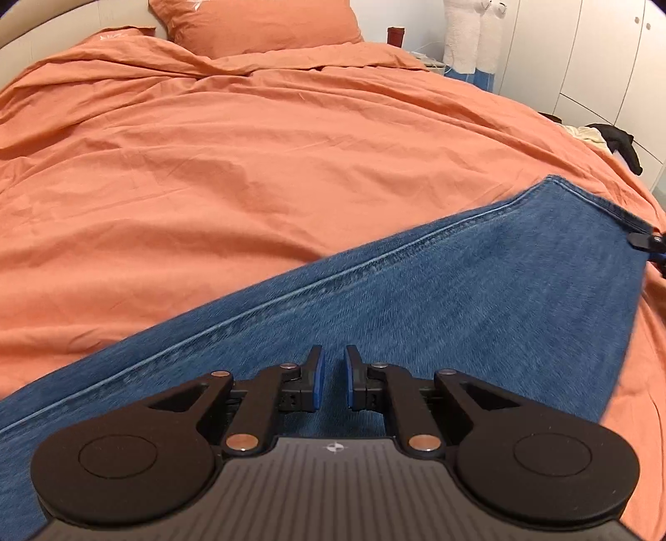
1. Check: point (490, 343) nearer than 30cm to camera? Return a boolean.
true
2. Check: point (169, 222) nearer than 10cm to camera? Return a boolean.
false
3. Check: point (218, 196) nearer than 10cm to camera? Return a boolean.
false
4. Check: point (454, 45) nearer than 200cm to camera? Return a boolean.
true
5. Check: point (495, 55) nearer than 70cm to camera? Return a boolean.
false
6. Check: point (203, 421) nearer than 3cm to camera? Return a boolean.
false
